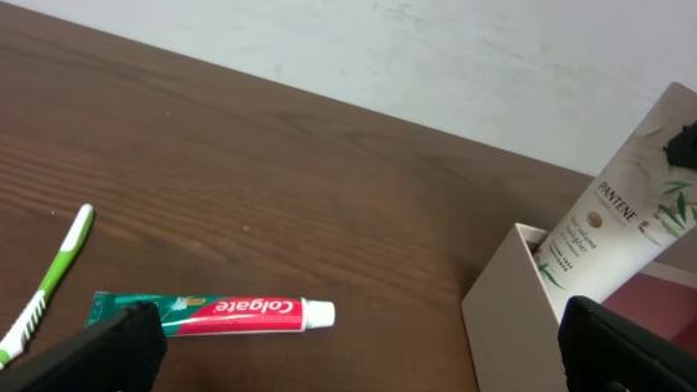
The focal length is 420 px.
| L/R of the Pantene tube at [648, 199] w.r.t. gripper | right |
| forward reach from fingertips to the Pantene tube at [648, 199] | 13.0 centimeters |
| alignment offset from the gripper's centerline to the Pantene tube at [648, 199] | 16.5 centimeters to the right and 4.2 centimeters down |
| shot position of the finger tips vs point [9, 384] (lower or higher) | higher |
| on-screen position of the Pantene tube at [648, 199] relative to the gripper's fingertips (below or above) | above |
